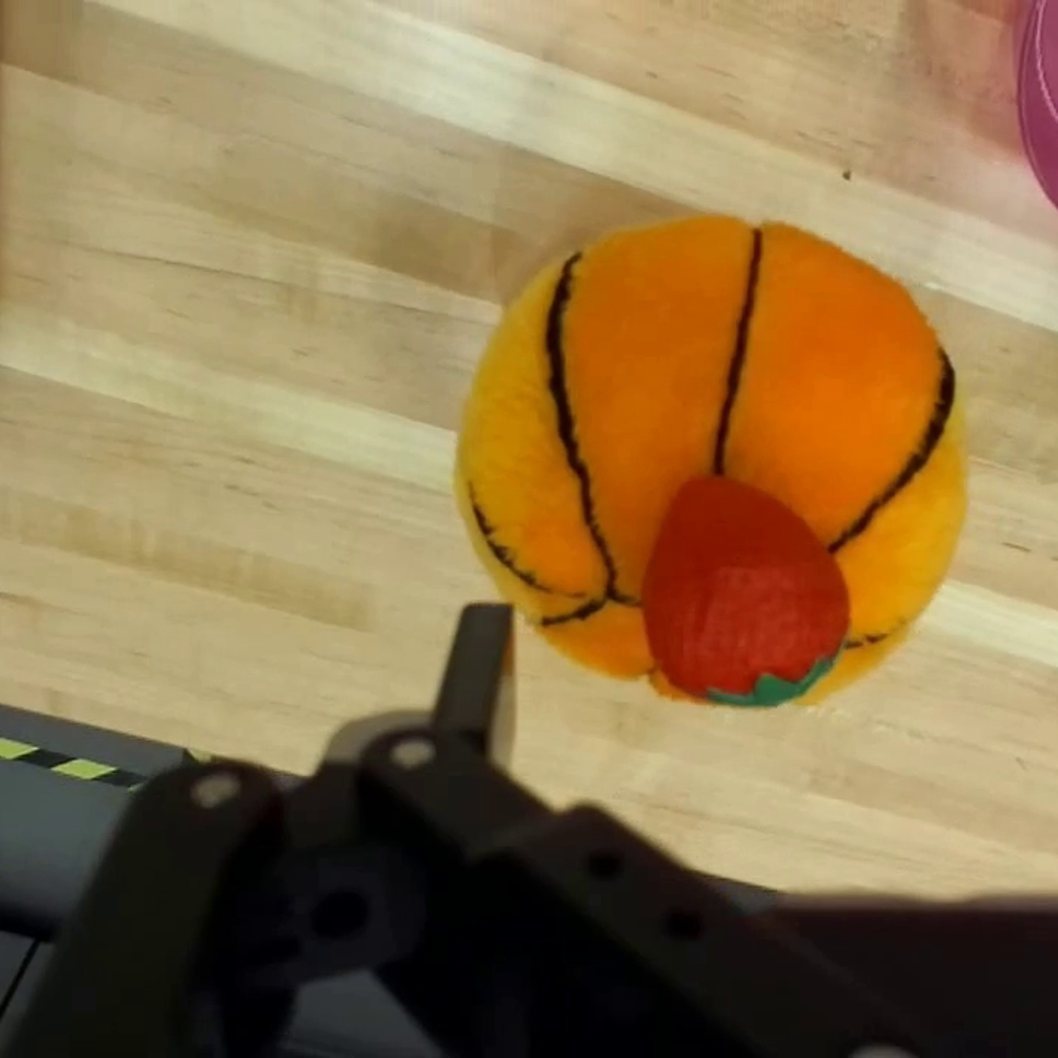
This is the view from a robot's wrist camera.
Query: open gripper how much for the red ball? Round it. Say it as you would aloud.
Result: Four centimetres.
Query: How far does the red ball lie from the point of view of this shot? Round it. Say it as you would aloud.
Result: Twenty-two centimetres.
